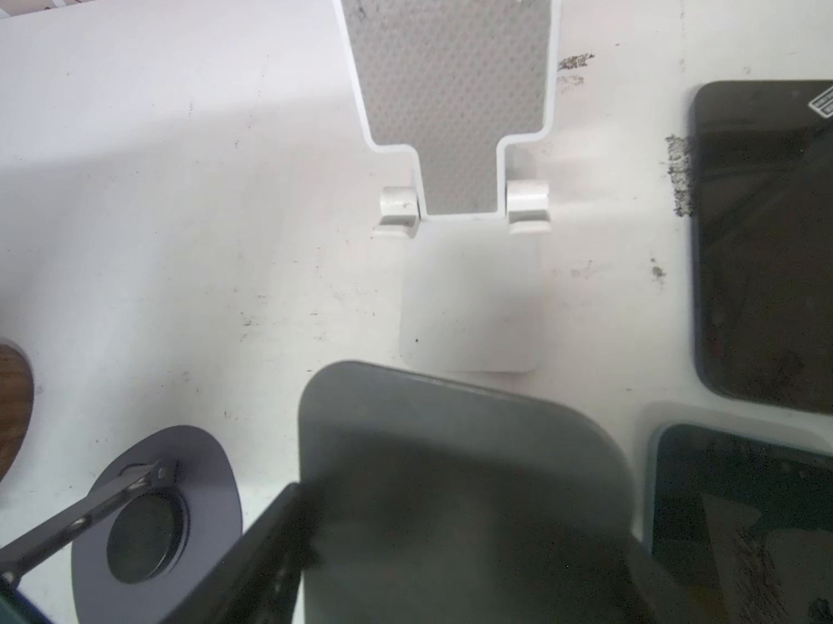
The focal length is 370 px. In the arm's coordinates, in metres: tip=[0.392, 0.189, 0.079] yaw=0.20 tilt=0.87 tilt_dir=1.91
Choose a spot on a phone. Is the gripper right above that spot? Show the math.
Phone: at (803, 341)
Where the gripper would land: (438, 500)
Gap right in the image ≈ 0.139 m
Gap up in the image ≈ 0.050 m
Image right, in the arm's axes = (cos(yaw), sin(yaw)) = (cos(0.20), sin(0.20)) = (0.980, 0.199)
Image up, in the arm's axes = (-sin(yaw), cos(yaw)) = (-0.199, 0.980)
Move = gap right × image right + gap up × image up = 0.139 × (0.980, 0.199) + 0.050 × (-0.199, 0.980) = (0.126, 0.077) m
Target = tip + move = (0.392, 0.189) + (0.126, 0.077) = (0.518, 0.266) m
Distance to move = √(0.126² + 0.077²) = 0.148 m
Lined up (within 0.02 m)? 0.148 ≥ 0.02, so no
